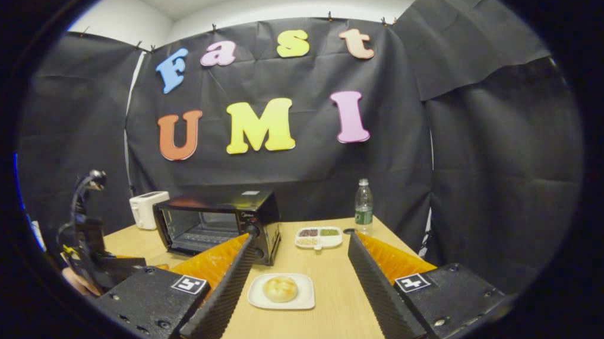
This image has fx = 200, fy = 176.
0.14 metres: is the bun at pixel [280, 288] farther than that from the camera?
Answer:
yes
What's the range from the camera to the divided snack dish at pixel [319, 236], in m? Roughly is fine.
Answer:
0.61 metres
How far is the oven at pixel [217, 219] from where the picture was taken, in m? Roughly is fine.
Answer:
0.63 metres
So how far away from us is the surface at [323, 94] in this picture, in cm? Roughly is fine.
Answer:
93 centimetres
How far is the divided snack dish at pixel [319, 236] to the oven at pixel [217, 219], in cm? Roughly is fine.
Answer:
38 centimetres
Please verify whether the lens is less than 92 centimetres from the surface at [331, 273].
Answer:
yes
